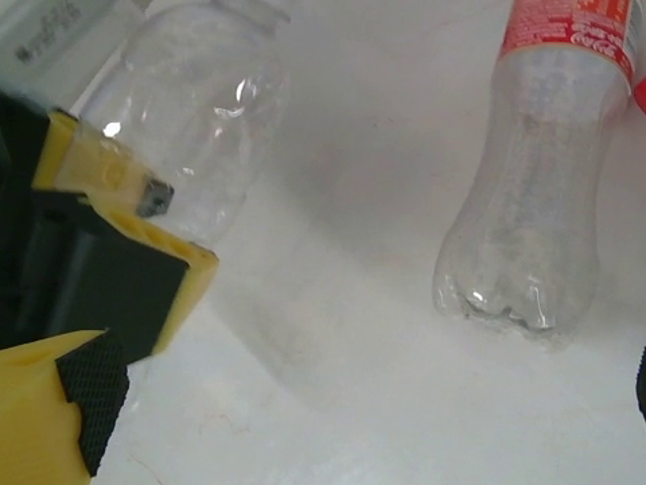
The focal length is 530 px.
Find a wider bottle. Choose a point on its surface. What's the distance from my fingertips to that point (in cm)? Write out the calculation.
Where the fingertips would meet: at (381, 360), depth: about 9.4 cm
Wider bottle: at (518, 257), depth: about 19.4 cm
Ahead = object depth - fingertip depth = 19.4 - 9.4 = 10.0 cm
Right of the fingertips: about 5.2 cm
Down from the fingertips: about -0.2 cm
Total distance = sqrt(ahead^2 + right^2 + down^2) = sqrt(10.0^2 + 5.2^2 + (-0.2)^2) = 11.3 cm
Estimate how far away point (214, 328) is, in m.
0.322
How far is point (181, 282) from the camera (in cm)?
17.0
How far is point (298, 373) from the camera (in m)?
0.279
